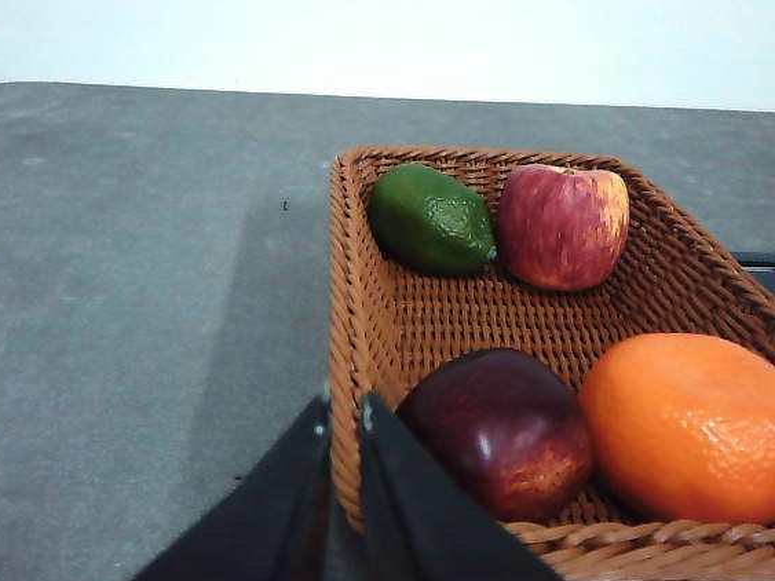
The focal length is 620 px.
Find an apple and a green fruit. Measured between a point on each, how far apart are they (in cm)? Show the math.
Apple: at (562, 218), depth ≈ 33.1 cm
Green fruit: at (431, 222), depth ≈ 35.2 cm
Gap across the image ≈ 6.6 cm
Depth gap = 35.2 − 33.1 = 2.1 cm
Straight-line distance = √(gap across the image² + depth gap²) = √(6.6² + 2.1²) = 6.9 cm
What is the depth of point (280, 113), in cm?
65.9
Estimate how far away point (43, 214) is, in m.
0.443
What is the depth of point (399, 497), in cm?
8.6
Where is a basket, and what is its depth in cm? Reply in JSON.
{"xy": [399, 321], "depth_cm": 33.8}
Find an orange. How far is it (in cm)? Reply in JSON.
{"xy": [679, 406], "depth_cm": 21.1}
